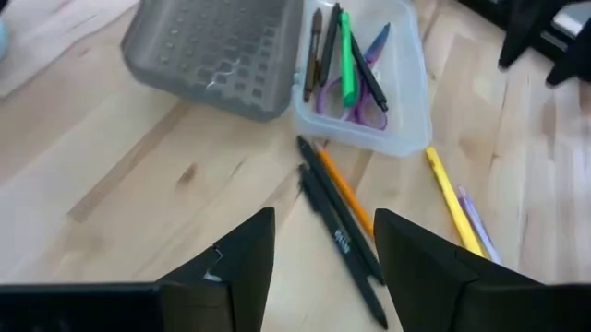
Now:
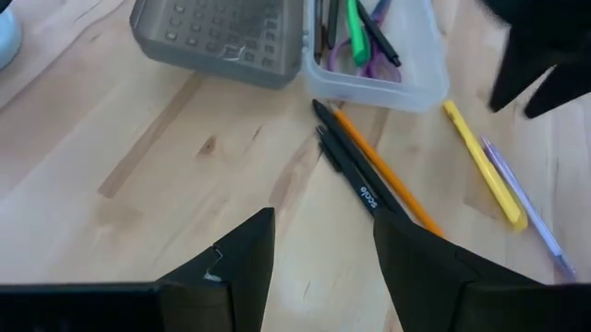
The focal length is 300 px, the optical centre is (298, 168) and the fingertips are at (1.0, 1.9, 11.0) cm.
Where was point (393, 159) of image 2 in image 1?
[371, 201]
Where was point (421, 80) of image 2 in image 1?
[406, 127]
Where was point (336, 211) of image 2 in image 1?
[309, 252]
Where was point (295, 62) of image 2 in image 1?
[284, 98]
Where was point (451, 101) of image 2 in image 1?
[433, 149]
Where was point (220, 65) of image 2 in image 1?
[209, 94]
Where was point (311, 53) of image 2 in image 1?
[301, 92]
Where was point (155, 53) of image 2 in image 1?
[145, 76]
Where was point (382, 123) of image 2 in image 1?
[364, 164]
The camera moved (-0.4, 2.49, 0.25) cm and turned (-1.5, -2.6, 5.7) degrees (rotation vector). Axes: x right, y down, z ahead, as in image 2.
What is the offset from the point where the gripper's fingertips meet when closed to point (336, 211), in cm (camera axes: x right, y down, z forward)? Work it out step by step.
Match in image 1: (309, 252)
Lens distortion: small
Corrected for the turn = (309, 252) rotated by (1.5, 2.6, -5.7) degrees = (330, 242)
Shift in y = 242 - 211 = 31 px
Pixels from centre = 242 - 168 = 74 px
Depth = (focal length * move down - pixels from centre * move ahead) / shift = (300 * 2.49 - 74 * 0.25) / 31 = (747 - 18.5) / 31 = 728.5 / 31 = 23.5 cm
Right of the camera = (x - centre x) * depth / focal length = (336 - 298) * 23.5 / 300 = 3.0 cm
Down from the camera = (y - centre y) * depth / focal length = (211 - 168) * 23.5 / 300 = 3.4 cm
Offset = (right, down, depth) - fingertips = (3.0, 3.4, 23.5) - (1.0, 1.9, 11.0) = (2.0, 1.5, 12.5) cm
Would closing now pinch that exact spot? no
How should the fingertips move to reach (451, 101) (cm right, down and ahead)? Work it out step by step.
Match in image 1: (433, 149)
Lens distortion: small
Corrected for the turn = (433, 149) rotated by (1.5, 2.6, -5.7) degrees = (447, 126)
Shift in y = 126 - 101 = 25 px
Pixels from centre = 126 - 168 = -42 px
Depth = (focal length * move down - pixels from centre * move ahead) / shift = (300 * 2.49 - (-42) * 0.25) / 25 = (747 - (-10.5)) / 25 = 757.5 / 25 = 30.3 cm
Right of the camera ~ 15.6 cm
Down from the camera ~ -6.8 cm
Offset = (right, down, depth) - fingertips = (15.6, -6.8, 30.3) - (1.0, 1.9, 11.0) = (14.6, -8.7, 19.3) cm
Would closing now pinch that exact spot? no
